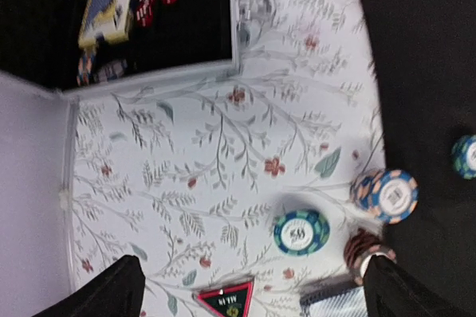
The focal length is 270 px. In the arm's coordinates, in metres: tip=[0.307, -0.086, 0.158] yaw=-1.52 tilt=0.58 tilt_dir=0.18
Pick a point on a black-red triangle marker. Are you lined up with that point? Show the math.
Black-red triangle marker: at (226, 300)
Spot straight below the gripper: (268, 212)
Error right in the image: about -0.042 m
Error up in the image: about -0.091 m
Image right, in the arm's axes = (cos(yaw), sin(yaw)) = (cos(-1.52), sin(-1.52)) = (0.051, -0.999)
Image up, in the arm's axes = (-sin(yaw), cos(yaw)) = (0.999, 0.051)
Move = error right * image right + error up * image up = -0.042 * (0.051, -0.999) + (-0.091) * (0.999, 0.051) = (-0.093, 0.037) m
Target = tip + move = (0.307, -0.086) + (-0.093, 0.037) = (0.214, -0.049) m
Distance to move = sqrt((-0.093)^2 + 0.037^2) = 0.100 m
Lined up (within 0.02 m)? 0.100 >= 0.02, so no
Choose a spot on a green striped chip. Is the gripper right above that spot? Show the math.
Green striped chip: at (300, 232)
Spot straight below the gripper: (268, 212)
Error right in the image: about 0.028 m
Error up in the image: about -0.014 m
Image right, in the arm's axes = (cos(yaw), sin(yaw)) = (cos(-1.52), sin(-1.52)) = (0.051, -0.999)
Image up, in the arm's axes = (-sin(yaw), cos(yaw)) = (0.999, 0.051)
Move = error right * image right + error up * image up = 0.028 * (0.051, -0.999) + (-0.014) * (0.999, 0.051) = (-0.013, -0.029) m
Target = tip + move = (0.307, -0.086) + (-0.013, -0.029) = (0.294, -0.115) m
Distance to move = sqrt((-0.013)^2 + (-0.029)^2) = 0.032 m
Lined up (within 0.02 m)? 0.032 >= 0.02, so no
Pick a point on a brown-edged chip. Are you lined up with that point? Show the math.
Brown-edged chip: at (365, 251)
Spot straight below the gripper: (268, 212)
Error right in the image: about 0.083 m
Error up in the image: about -0.031 m
Image right, in the arm's axes = (cos(yaw), sin(yaw)) = (cos(-1.52), sin(-1.52)) = (0.051, -0.999)
Image up, in the arm's axes = (-sin(yaw), cos(yaw)) = (0.999, 0.051)
Move = error right * image right + error up * image up = 0.083 * (0.051, -0.999) + (-0.031) * (0.999, 0.051) = (-0.027, -0.084) m
Target = tip + move = (0.307, -0.086) + (-0.027, -0.084) = (0.280, -0.170) m
Distance to move = sqrt((-0.027)^2 + (-0.084)^2) = 0.088 m
Lined up (within 0.02 m)? 0.088 >= 0.02, so no
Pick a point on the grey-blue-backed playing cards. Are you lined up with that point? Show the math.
Grey-blue-backed playing cards: at (331, 308)
Spot straight below the gripper: (268, 212)
Error right in the image: about 0.058 m
Error up in the image: about -0.091 m
Image right, in the arm's axes = (cos(yaw), sin(yaw)) = (cos(-1.52), sin(-1.52)) = (0.051, -0.999)
Image up, in the arm's axes = (-sin(yaw), cos(yaw)) = (0.999, 0.051)
Move = error right * image right + error up * image up = 0.058 * (0.051, -0.999) + (-0.091) * (0.999, 0.051) = (-0.088, -0.063) m
Target = tip + move = (0.307, -0.086) + (-0.088, -0.063) = (0.219, -0.149) m
Distance to move = sqrt((-0.088)^2 + (-0.063)^2) = 0.108 m
Lined up (within 0.02 m)? 0.108 >= 0.02, so no
